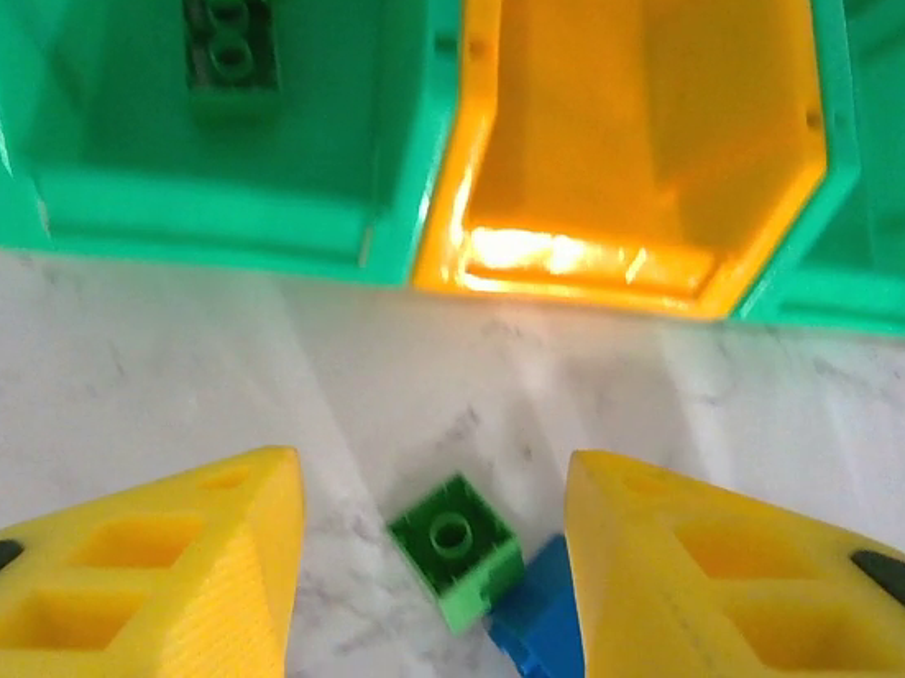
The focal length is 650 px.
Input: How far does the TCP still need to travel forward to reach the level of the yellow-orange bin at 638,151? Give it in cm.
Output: 19.9
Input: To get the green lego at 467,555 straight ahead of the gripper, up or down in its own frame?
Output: down
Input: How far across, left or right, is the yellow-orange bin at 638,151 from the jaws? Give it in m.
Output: 0.084 to the right
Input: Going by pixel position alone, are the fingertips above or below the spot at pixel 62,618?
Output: above
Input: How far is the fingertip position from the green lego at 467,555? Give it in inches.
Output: 4.7
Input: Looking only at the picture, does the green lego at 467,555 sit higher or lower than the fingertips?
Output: lower
